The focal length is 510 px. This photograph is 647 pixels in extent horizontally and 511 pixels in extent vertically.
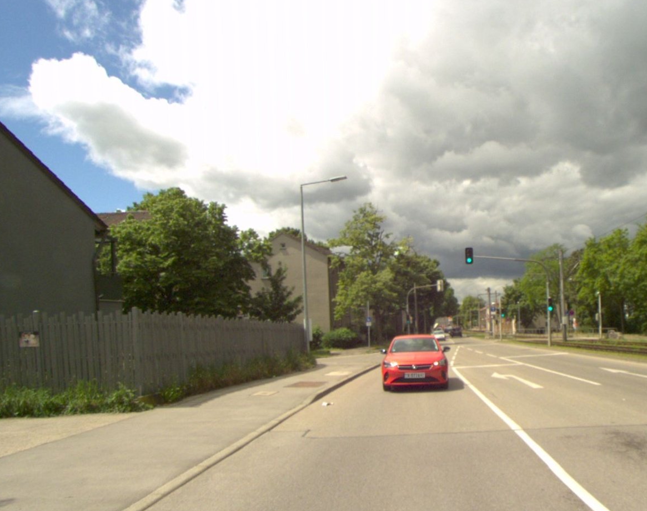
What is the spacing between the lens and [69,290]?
776 inches

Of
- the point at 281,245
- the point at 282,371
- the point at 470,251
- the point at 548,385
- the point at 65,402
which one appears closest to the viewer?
the point at 65,402

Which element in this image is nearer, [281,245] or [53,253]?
[53,253]

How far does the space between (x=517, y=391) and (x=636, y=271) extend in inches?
1626

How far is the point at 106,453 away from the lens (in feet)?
24.7

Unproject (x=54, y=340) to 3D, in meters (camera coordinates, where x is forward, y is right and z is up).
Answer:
(11.07, -5.16, -1.77)

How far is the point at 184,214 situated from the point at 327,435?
3424 cm

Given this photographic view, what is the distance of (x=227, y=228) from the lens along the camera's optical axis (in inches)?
1622

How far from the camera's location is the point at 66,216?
20.2 metres

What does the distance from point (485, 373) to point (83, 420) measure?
480 inches

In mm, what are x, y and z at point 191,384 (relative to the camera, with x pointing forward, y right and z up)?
(12680, -3031, -3160)

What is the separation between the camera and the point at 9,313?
1744 centimetres

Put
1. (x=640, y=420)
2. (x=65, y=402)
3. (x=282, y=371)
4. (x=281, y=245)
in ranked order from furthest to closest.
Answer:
(x=281, y=245) → (x=282, y=371) → (x=65, y=402) → (x=640, y=420)

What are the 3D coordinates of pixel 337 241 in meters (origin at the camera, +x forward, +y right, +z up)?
(48.87, 1.89, 1.13)

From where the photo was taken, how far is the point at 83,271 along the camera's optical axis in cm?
2041

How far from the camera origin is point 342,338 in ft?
160

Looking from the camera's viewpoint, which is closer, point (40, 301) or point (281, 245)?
point (40, 301)

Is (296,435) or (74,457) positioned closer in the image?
(74,457)

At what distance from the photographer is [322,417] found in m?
9.83

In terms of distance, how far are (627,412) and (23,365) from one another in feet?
38.5

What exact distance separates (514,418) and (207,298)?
3551cm

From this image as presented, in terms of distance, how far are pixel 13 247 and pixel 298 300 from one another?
1045 inches

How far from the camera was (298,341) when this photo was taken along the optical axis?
2133cm
